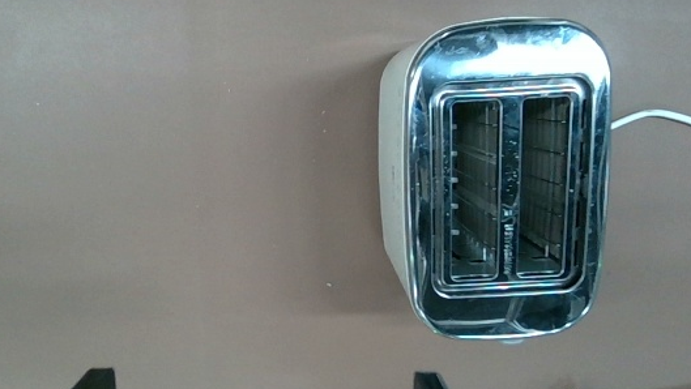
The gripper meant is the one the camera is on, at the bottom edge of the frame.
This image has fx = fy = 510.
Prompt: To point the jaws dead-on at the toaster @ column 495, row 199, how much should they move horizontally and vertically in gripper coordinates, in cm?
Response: 16.0 cm right, then 3.4 cm up

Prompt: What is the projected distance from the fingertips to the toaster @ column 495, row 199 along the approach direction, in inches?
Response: roughly 8.9 in

